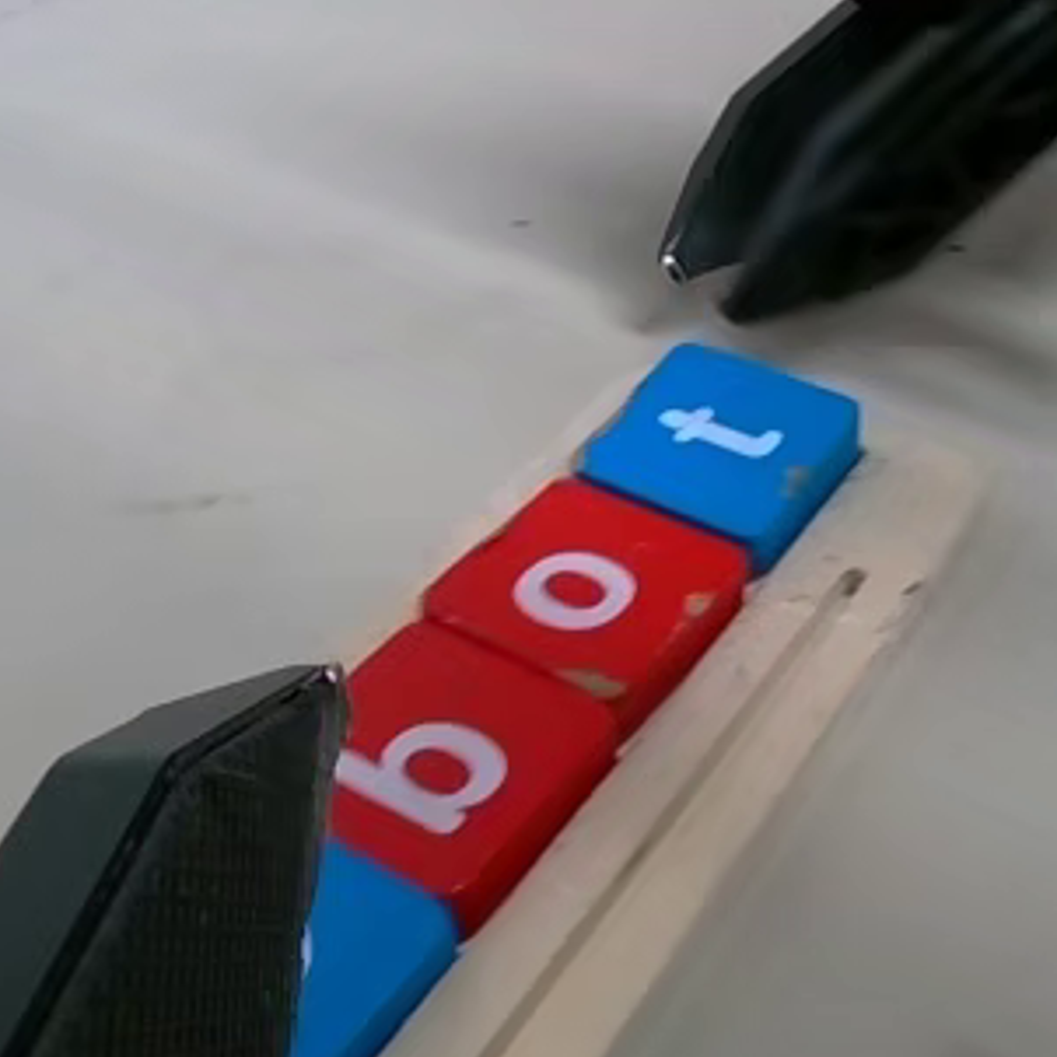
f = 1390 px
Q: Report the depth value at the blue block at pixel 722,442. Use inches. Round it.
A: Around 8 inches.
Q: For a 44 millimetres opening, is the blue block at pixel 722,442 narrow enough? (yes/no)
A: Yes.
